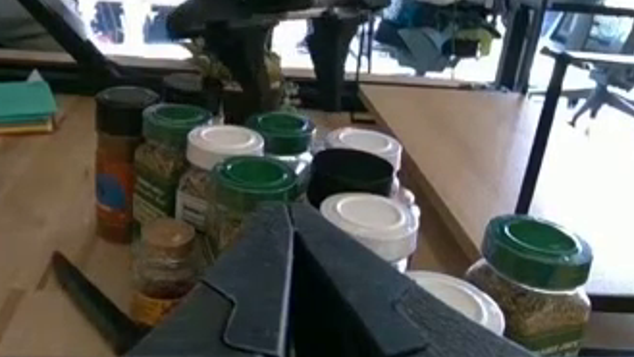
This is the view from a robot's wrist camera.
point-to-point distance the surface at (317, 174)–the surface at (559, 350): 13.5 centimetres
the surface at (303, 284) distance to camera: 8.9 centimetres
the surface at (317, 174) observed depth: 32.5 centimetres
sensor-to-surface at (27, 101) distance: 63.7 centimetres
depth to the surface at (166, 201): 38.9 centimetres
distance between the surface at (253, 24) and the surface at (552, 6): 217.9 centimetres
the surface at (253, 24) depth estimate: 44.5 centimetres
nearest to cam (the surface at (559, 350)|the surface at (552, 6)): the surface at (559, 350)
